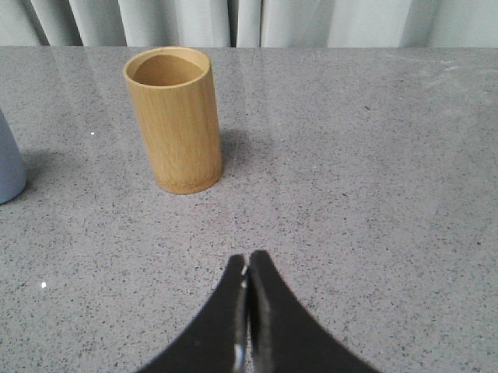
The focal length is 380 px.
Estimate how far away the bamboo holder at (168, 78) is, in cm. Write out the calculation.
Real size ≈ 14.9 cm
Edge pixels: (161, 47), (203, 190)
Size in pixels = √((203 − 161)² + (190 − 47)²) = 149 px
Distance from the camera = focal length × real size / size in pixels = 380 × 14.9 / 149 = 38.0 cm
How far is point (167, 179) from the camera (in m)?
0.39
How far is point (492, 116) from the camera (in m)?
0.50
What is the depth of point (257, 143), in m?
0.47
